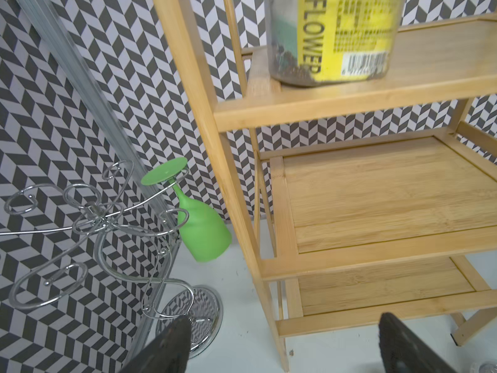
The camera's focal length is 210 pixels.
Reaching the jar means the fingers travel thirty-one millimetres to the right, one hundred nine millimetres up and seventy-four millimetres forward.
